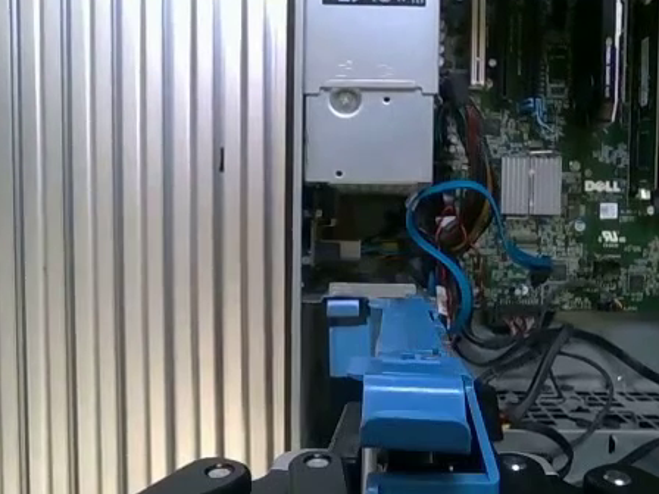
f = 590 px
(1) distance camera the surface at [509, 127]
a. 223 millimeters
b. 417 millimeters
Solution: b. 417 millimeters
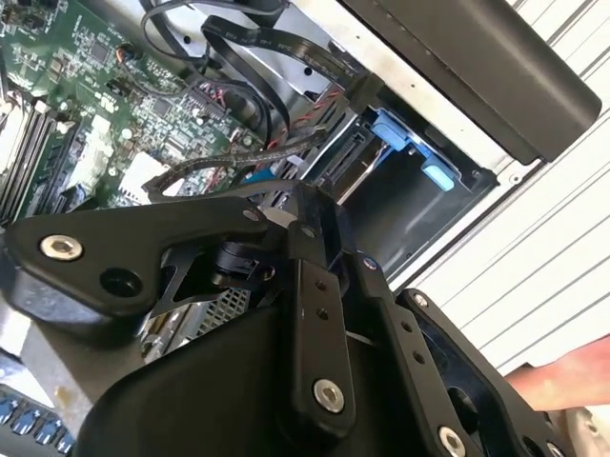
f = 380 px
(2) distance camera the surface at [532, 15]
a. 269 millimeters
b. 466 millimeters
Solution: a. 269 millimeters
